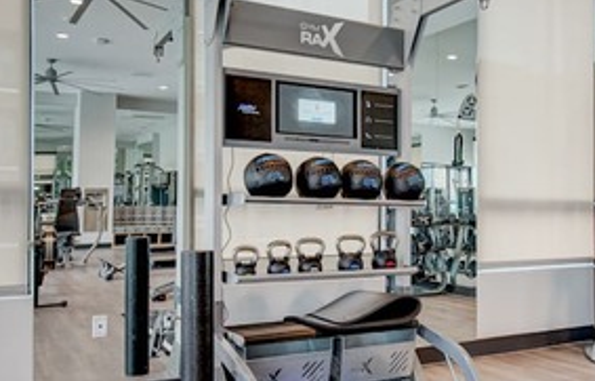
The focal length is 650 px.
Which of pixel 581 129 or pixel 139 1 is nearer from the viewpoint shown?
pixel 139 1

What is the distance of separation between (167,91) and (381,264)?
178cm

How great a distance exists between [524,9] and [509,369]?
2.84m

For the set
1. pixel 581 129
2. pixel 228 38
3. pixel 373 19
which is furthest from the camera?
pixel 581 129

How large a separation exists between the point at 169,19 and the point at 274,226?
145cm

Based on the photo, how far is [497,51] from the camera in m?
4.99

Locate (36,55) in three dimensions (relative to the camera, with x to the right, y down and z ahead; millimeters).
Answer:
(-1389, -730, 3650)

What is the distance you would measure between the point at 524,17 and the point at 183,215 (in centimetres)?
318

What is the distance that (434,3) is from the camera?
405 cm

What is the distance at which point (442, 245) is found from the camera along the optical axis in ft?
20.6

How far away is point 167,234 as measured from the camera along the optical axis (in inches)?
168

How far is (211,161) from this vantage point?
11.6 ft

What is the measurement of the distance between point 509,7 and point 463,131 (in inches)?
41.7

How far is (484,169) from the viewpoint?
4.93 meters

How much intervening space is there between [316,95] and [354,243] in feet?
3.78

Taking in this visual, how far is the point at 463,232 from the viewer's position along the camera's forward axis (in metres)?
5.38

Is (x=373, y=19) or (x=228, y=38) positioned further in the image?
(x=373, y=19)

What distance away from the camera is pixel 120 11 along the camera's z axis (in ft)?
12.8

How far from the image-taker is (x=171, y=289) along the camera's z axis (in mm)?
4124

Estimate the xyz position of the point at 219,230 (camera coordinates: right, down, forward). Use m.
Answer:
(-0.40, 0.21, 3.53)

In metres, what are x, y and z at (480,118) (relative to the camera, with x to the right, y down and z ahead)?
(1.44, -0.56, 4.93)

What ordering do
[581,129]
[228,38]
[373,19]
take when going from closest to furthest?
[228,38] < [373,19] < [581,129]
